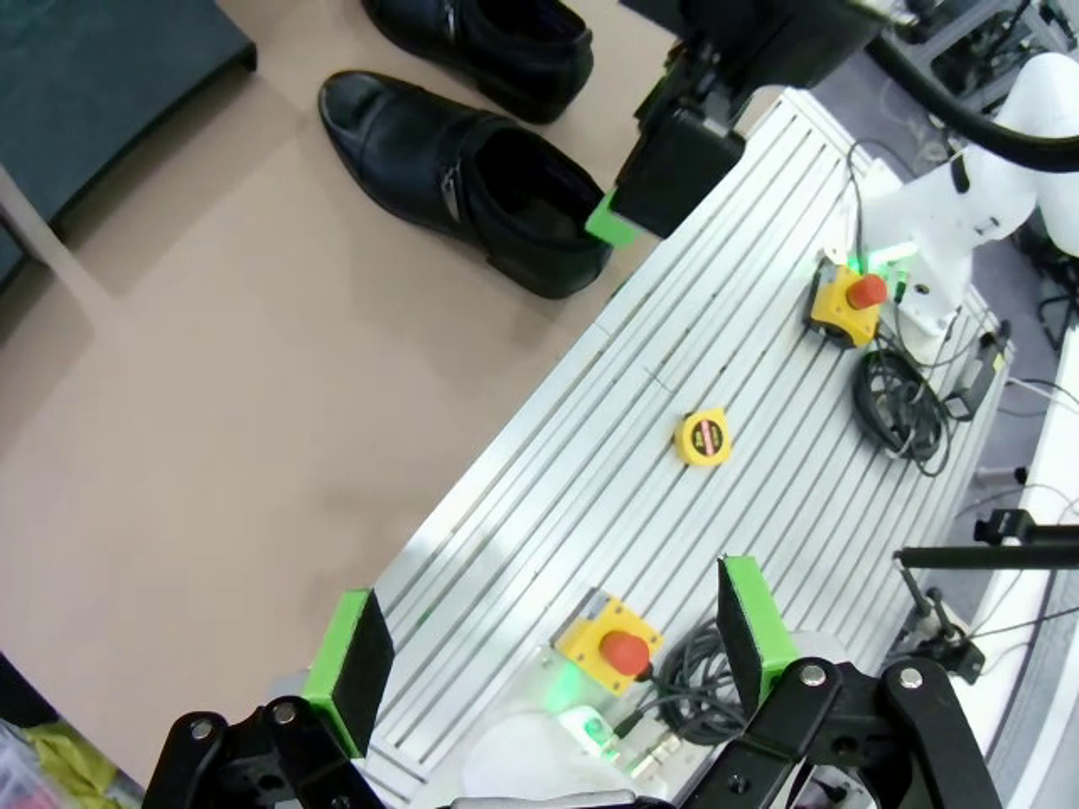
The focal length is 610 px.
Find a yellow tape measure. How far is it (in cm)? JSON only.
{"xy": [703, 439], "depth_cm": 63.8}
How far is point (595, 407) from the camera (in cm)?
63.3
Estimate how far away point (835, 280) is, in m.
0.671
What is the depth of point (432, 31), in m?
0.437
